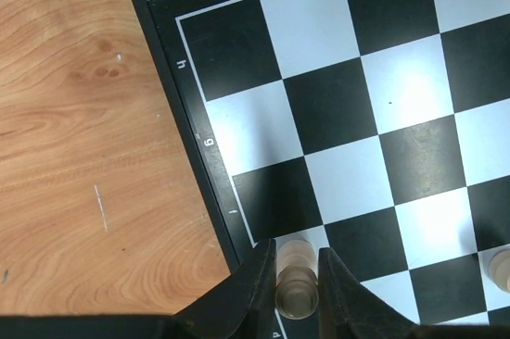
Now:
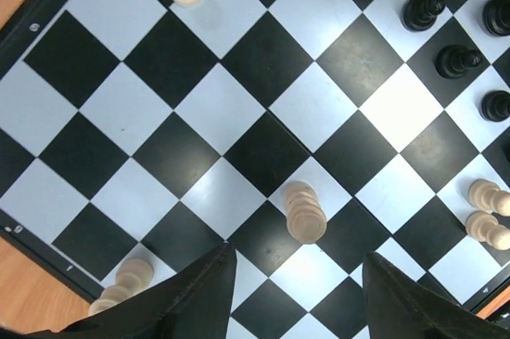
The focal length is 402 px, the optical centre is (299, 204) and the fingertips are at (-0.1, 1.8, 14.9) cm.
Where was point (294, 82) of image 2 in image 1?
out of view
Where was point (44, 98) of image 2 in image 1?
[334, 23]
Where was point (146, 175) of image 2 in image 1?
[379, 162]
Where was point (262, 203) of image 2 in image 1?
[469, 254]
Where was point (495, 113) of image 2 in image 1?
out of view
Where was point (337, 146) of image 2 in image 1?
out of view
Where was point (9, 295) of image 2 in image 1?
[132, 199]
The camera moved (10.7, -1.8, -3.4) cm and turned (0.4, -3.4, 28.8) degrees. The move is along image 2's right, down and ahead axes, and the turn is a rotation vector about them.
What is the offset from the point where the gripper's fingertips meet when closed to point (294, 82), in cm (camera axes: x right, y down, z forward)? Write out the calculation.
Same point in image 1: out of view, so can't triangulate
Depth ≈ 19.4 cm
Right of the camera = (x - centre x) × depth / focal length = (294 - 299) × 19.4 / 402 = -0.2 cm
Down from the camera = (y - centre y) × depth / focal length = (82 - 204) × 19.4 / 402 = -5.9 cm
Offset = (right, down, depth) - fingertips = (-0.2, -5.9, 19.4) - (-0.1, 1.8, 14.9) = (-0.1, -7.7, 4.5) cm
If I closed now, would that point be between the fingertips? no
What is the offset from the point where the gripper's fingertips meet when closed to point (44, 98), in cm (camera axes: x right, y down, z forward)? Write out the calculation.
Same point in image 1: (334, 23)
Lens distortion: small
With the camera's turn undone = (334, 23) rotated by (-0.4, 3.4, -28.8) degrees = (266, 26)
Parallax in x = 266 - 44 = 222 px
Pixels from centre = 266 - 299 = -33 px
Depth = (focal length × move right - pixels from centre × move ahead) / parallax = (402 × 10.7 - (-33) × (-3.4)) / 222 = (4301.4 - 112.2) / 222 = 4189.2 / 222 = 18.9 cm
Right of the camera = (x - centre x) × depth / focal length = (44 - 299) × 18.9 / 402 = -12.0 cm
Down from the camera = (y - centre y) × depth / focal length = (98 - 204) × 18.9 / 402 = -5.0 cm
Offset = (right, down, depth) - fingertips = (-12.0, -5.0, 18.9) - (-0.1, 1.8, 14.9) = (-11.9, -6.8, 4.0) cm
If I closed now, would that point be between the fingertips? no
